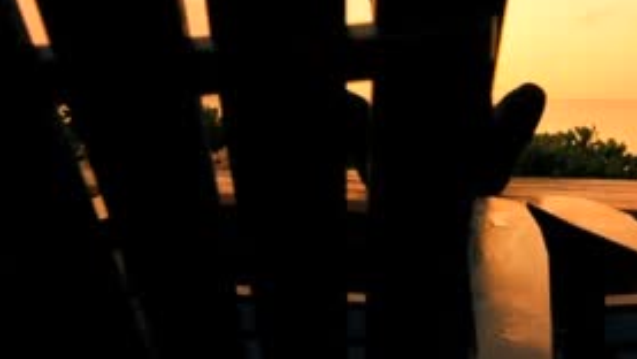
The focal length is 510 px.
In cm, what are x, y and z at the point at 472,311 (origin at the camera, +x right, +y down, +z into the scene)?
(25, 20, 81)

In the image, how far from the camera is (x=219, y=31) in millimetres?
508

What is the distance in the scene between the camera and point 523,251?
1.07 metres

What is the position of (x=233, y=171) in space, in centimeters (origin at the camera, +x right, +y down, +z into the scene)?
(-9, -1, 58)

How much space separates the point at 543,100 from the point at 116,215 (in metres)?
0.85

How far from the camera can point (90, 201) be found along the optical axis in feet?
2.15

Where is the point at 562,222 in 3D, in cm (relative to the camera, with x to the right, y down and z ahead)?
(57, 10, 114)

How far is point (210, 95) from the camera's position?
542mm

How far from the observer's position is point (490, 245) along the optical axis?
1109mm

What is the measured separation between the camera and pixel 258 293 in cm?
65

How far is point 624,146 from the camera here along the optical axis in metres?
4.03

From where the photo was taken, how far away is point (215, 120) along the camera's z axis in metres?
4.41

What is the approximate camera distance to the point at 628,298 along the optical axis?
1.88 m
